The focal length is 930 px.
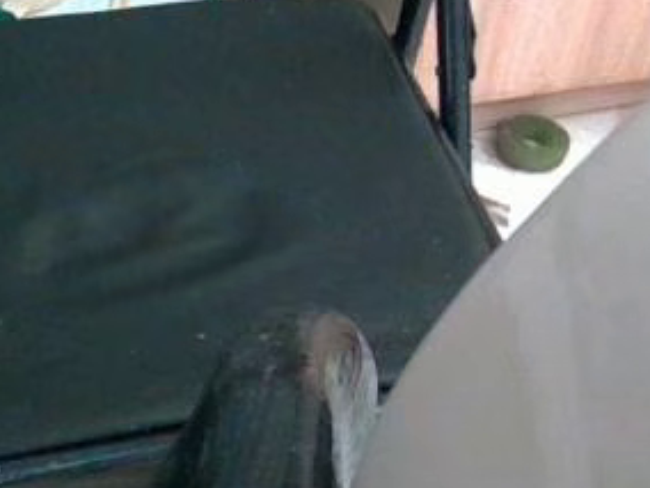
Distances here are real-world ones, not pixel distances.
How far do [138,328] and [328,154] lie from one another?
167 mm

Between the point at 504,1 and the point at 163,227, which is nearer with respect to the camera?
the point at 163,227

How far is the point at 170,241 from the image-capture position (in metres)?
0.501

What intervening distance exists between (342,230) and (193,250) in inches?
3.20

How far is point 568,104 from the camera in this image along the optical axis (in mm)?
1181

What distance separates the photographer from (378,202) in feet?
1.737

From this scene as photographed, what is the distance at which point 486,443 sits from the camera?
69 mm

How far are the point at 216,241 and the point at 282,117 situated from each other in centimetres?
11.5

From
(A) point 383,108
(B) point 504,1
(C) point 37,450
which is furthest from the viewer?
(B) point 504,1

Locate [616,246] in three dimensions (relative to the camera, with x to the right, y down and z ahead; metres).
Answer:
(0.020, 0.000, 0.066)

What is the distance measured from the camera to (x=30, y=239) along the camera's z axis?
50.0 cm

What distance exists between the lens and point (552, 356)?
68 millimetres

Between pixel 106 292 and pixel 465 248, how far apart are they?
191mm

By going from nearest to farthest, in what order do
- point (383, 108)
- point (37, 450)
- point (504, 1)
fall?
point (37, 450)
point (383, 108)
point (504, 1)

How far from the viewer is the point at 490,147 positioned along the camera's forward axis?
1146 mm

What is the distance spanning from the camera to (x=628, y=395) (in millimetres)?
62

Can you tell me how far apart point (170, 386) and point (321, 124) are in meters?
0.213

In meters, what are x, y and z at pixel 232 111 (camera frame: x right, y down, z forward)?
(-0.057, -0.081, 0.586)

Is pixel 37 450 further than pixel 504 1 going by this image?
No

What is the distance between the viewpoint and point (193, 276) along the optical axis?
48.4cm

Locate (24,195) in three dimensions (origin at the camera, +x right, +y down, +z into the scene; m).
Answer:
(-0.168, -0.026, 0.523)
